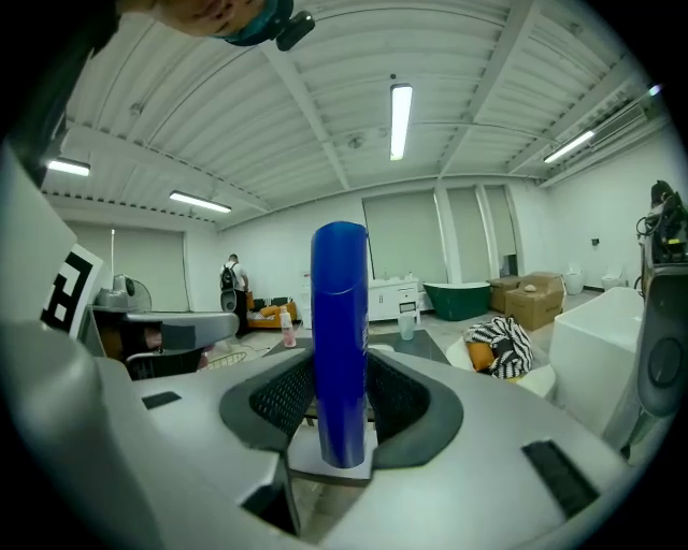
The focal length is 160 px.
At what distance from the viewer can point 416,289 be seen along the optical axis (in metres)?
2.511

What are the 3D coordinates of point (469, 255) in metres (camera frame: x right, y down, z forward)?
(2.452, -0.333, 2.726)

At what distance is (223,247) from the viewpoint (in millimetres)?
3810

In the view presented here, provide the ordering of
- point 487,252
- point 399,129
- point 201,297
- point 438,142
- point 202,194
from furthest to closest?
point 201,297 → point 487,252 → point 202,194 → point 438,142 → point 399,129

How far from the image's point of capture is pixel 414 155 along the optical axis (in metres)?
2.218

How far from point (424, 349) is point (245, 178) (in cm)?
318.7

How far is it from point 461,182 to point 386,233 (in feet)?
6.473

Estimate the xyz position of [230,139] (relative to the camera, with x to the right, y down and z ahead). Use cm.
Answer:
(-135.1, -157.6, 134.8)

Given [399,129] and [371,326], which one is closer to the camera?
[399,129]

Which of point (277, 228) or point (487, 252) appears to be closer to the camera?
point (487, 252)

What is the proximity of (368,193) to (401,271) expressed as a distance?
5.620ft

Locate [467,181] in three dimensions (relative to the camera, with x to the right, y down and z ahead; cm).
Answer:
(253.4, -189.0, 262.2)

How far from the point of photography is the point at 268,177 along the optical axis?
2382mm

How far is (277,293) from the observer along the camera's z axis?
352.3 cm

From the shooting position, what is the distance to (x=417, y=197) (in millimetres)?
2959

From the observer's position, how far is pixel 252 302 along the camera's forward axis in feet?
11.241

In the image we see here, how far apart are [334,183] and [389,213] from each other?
4.092 ft

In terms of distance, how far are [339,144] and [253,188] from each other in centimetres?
178.0

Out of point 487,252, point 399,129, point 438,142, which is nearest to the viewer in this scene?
point 399,129

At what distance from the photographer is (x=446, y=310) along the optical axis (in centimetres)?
233.5

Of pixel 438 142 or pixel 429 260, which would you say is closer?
pixel 438 142

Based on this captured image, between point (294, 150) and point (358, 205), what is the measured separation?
165.2cm

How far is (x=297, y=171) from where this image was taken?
2.378 metres
